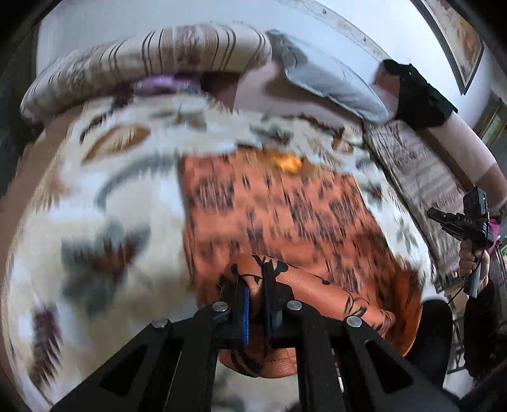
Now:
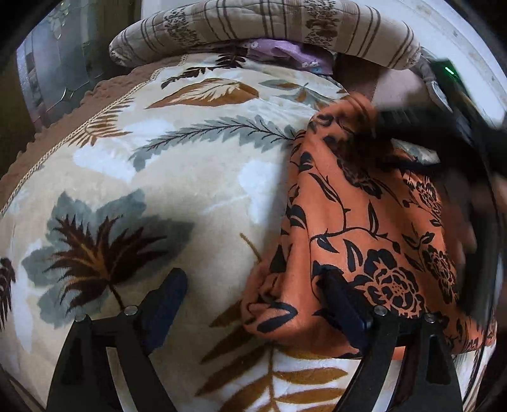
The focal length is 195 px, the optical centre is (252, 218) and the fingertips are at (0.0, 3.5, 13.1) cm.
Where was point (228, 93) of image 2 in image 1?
[131, 136]
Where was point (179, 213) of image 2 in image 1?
[140, 224]
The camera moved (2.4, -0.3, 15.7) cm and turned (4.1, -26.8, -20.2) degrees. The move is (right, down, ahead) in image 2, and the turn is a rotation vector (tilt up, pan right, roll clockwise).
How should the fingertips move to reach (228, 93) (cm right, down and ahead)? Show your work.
In image 1: (131, 136)
Lens distortion: too large to triangulate
Depth ≈ 25.5 cm
Right of the camera ≈ -3.6 cm
Down from the camera ≈ -19.2 cm
Offset = (right, down, depth) − fingertips = (-3.6, -19.2, 25.5) − (0.0, 3.5, 13.1) = (-3.6, -22.7, 12.4) cm
Would the fingertips close on that exact spot? no
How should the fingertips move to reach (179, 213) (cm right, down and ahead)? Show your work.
In image 1: (140, 224)
Lens distortion: too large to triangulate
Depth ≈ 13.9 cm
Right of the camera ≈ -5.4 cm
Down from the camera ≈ -0.4 cm
Offset = (right, down, depth) − fingertips = (-5.4, -0.4, 13.9) − (0.0, 3.5, 13.1) = (-5.4, -3.9, 0.8) cm
Would the fingertips close on that exact spot? no
